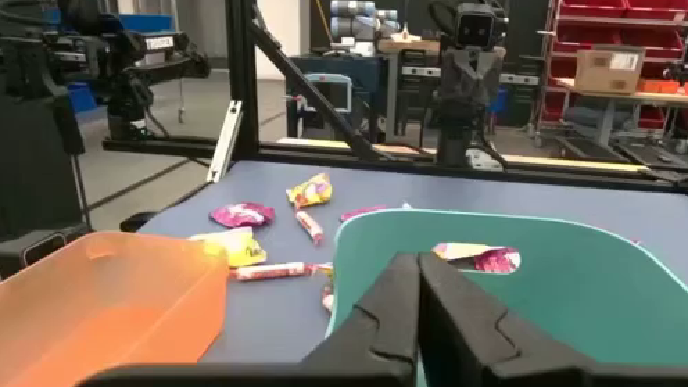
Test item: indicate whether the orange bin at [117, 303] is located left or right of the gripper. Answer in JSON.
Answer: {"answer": "left"}
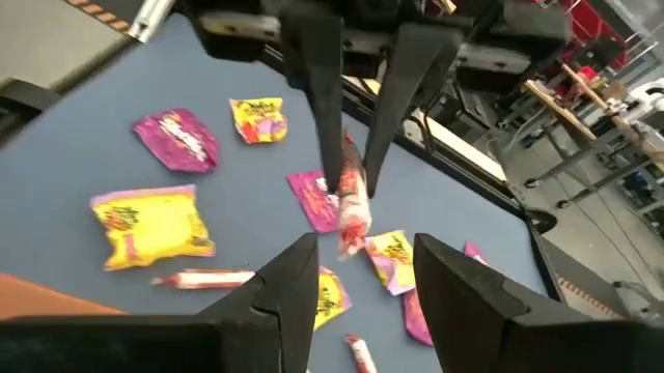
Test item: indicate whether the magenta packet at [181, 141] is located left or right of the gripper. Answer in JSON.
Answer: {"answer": "left"}
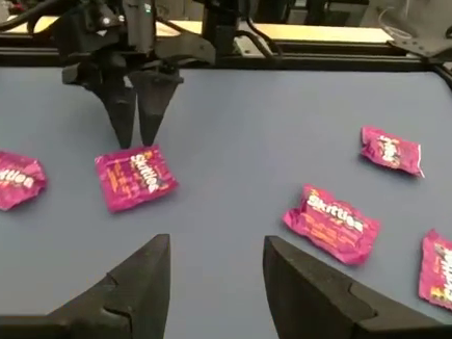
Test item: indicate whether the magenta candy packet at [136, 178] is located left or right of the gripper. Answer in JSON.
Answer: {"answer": "left"}
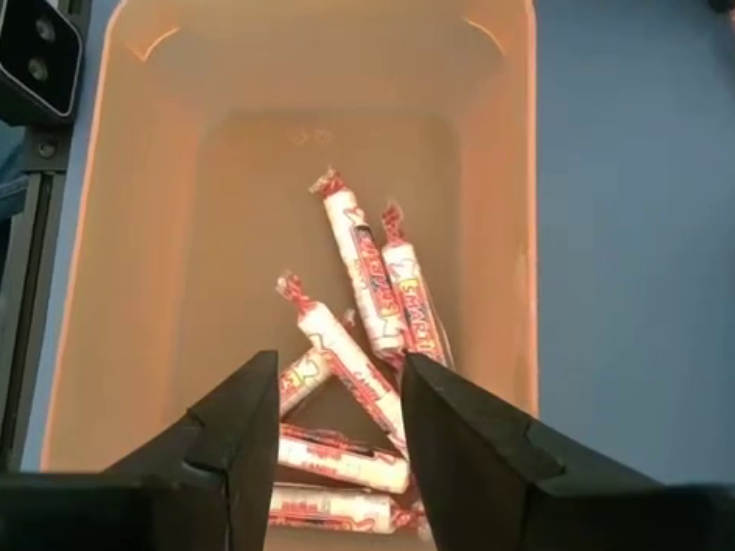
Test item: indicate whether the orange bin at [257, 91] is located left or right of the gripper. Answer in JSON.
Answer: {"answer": "left"}
